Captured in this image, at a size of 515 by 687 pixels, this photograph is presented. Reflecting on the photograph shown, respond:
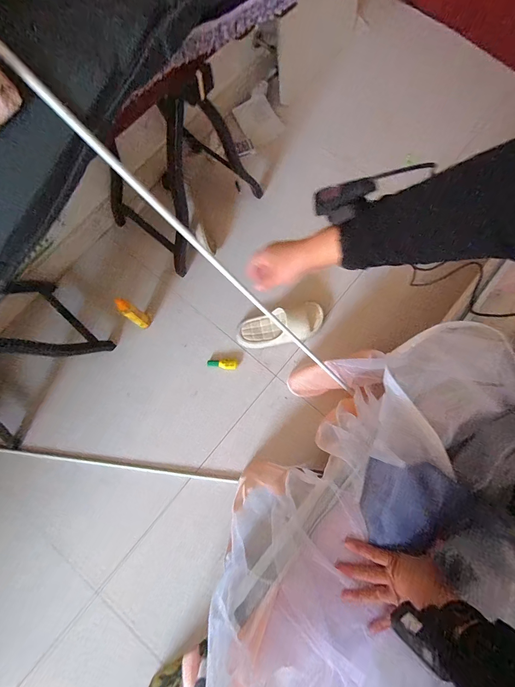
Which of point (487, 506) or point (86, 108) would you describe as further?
point (86, 108)

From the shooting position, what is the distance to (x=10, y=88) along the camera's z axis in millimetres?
410

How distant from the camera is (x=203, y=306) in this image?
1071mm

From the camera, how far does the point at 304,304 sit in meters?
1.01

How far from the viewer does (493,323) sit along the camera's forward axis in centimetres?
61.8

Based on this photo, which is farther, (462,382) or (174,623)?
(174,623)

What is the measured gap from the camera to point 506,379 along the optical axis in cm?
51.9

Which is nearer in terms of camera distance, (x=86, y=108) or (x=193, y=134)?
(x=86, y=108)

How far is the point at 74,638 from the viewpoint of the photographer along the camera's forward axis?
89.0cm

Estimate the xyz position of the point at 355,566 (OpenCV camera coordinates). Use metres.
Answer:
(0.150, 0.342, 0.484)

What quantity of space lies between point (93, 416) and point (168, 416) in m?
0.25

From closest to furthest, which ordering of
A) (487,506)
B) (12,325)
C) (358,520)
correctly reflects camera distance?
(487,506) < (358,520) < (12,325)

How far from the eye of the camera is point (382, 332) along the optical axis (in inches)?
39.20

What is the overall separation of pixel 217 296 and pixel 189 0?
69.2cm

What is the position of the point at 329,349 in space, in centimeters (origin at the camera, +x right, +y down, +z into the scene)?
(23.3, 1.9, 102.7)

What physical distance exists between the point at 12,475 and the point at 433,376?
145.9 cm

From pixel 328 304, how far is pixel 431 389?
512mm

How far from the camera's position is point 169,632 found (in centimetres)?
88.6

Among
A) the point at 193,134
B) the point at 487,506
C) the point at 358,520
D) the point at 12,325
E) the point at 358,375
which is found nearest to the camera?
the point at 487,506

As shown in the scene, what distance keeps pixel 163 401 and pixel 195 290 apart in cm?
38.5

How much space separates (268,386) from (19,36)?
34.88 inches

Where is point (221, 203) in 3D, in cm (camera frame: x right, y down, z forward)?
(-12.7, -49.7, 112.2)

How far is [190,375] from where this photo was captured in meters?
1.03
